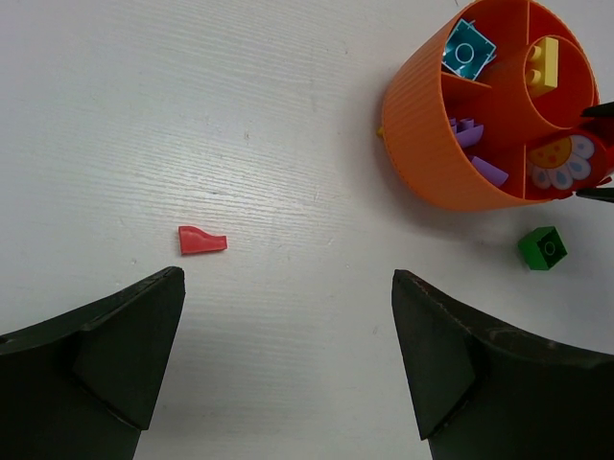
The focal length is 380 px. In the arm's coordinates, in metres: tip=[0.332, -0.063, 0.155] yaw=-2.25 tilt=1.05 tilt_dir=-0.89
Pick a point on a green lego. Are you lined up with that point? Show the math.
Green lego: pixel (542, 248)
Spot straight below the gripper: (228, 277)
Error right in the picture ≈ 0.295 m
Error up in the picture ≈ 0.029 m
Picture right, in the arm's axes = (cos(yaw), sin(yaw)) = (cos(-2.25), sin(-2.25)) = (-0.628, -0.778)
Picture up, in the arm's axes = (-sin(yaw), cos(yaw)) = (0.778, -0.628)
Move = error right * picture right + error up * picture up = 0.295 * (-0.628, -0.778) + 0.029 * (0.778, -0.628) = (-0.163, -0.248) m
New position = tip + move = (0.332, -0.063) + (-0.163, -0.248) = (0.169, -0.311) m
Distance to move = sqrt((-0.163)^2 + (-0.248)^2) = 0.297 m
Lined up (within 0.02 m)? 0.297 >= 0.02, so no
